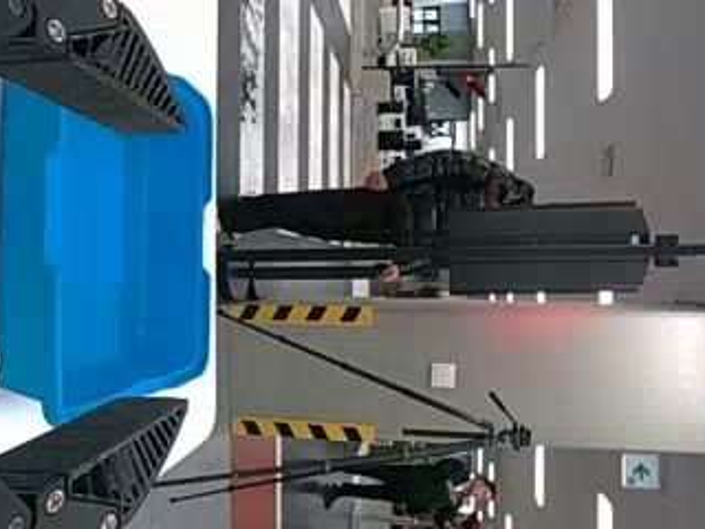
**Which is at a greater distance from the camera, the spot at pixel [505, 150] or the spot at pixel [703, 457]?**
The spot at pixel [505, 150].

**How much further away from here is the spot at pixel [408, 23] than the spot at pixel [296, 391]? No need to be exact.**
Approximately 5.0 metres.

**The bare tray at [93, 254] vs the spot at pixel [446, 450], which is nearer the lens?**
The bare tray at [93, 254].

